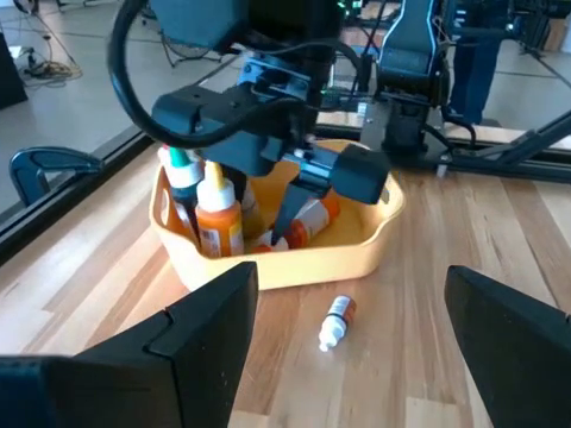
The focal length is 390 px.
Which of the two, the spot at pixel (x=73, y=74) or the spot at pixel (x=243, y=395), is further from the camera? the spot at pixel (x=73, y=74)
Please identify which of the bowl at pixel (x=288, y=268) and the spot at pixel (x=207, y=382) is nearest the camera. the spot at pixel (x=207, y=382)
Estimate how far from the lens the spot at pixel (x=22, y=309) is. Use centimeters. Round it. 33 centimetres
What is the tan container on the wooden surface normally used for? It is normally used for holding or storing items.
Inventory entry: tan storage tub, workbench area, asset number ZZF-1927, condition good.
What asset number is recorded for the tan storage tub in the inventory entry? The recorded asset number is ZZF-1927.
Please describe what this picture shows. The picture shows a dark robotic arm reaching into a tan container of bottles on a wooden surface, with a small bottle lying in front of it and dark gripper fingers at the lower edges of the view.
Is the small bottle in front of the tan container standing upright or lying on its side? The small bottle is lying on its side.
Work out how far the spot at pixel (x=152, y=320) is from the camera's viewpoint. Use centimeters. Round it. 7 centimetres
